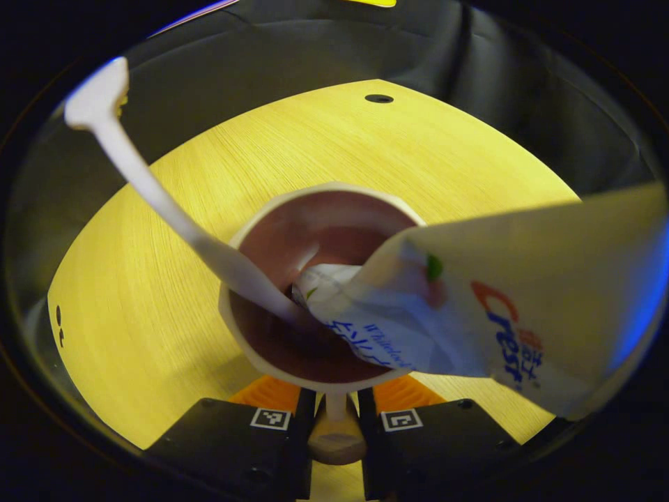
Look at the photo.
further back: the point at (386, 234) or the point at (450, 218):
The point at (450, 218)
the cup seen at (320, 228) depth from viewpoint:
3.9in
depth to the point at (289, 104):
12.6in
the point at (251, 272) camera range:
2.7in
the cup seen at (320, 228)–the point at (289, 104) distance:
14.7in
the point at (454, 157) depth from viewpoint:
9.5in
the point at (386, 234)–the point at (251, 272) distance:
2.4in
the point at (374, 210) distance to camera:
3.6in
